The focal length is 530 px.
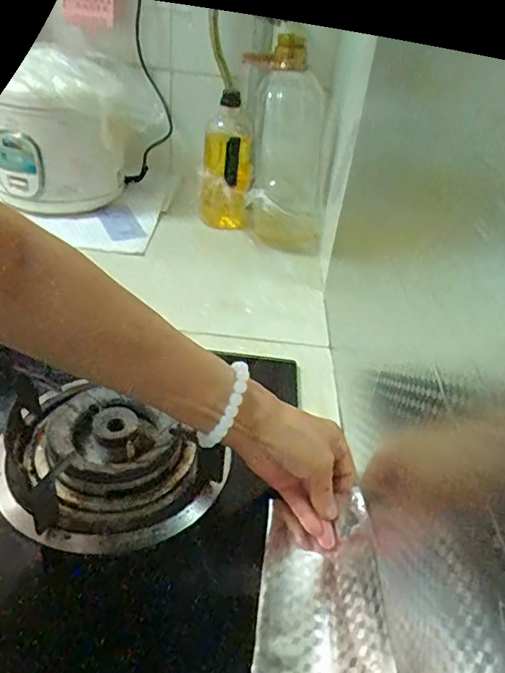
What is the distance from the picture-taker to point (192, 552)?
43.3cm

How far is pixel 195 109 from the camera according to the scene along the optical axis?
92.8cm

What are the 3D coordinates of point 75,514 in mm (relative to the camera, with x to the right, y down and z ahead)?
(-145, 146, 433)

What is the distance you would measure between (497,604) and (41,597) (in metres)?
0.345

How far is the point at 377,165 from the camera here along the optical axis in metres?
0.699

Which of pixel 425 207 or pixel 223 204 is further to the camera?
pixel 223 204

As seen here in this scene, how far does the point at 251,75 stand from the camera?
2.743 feet

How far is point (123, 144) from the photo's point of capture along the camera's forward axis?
2.875 ft

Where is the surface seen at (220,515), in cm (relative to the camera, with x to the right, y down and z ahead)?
(-2.8, 15.5, 45.8)

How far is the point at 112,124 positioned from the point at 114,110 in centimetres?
2.1

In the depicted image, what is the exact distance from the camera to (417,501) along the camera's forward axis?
1.468 feet

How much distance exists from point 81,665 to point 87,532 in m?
0.092

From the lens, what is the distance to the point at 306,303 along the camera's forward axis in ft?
2.579

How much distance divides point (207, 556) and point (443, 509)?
19.7 centimetres

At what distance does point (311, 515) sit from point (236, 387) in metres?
0.135

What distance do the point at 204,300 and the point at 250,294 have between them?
0.105m

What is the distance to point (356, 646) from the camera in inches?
13.96

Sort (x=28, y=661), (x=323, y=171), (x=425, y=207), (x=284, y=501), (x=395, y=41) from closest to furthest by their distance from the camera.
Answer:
(x=28, y=661), (x=284, y=501), (x=395, y=41), (x=425, y=207), (x=323, y=171)

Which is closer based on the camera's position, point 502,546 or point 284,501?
point 502,546

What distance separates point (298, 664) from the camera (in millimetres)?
359

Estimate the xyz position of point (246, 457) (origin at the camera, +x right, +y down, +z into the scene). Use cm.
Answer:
(-0.5, 9.9, 43.5)

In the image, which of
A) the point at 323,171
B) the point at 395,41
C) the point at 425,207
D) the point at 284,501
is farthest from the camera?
the point at 323,171

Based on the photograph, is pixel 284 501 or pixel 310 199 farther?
pixel 310 199
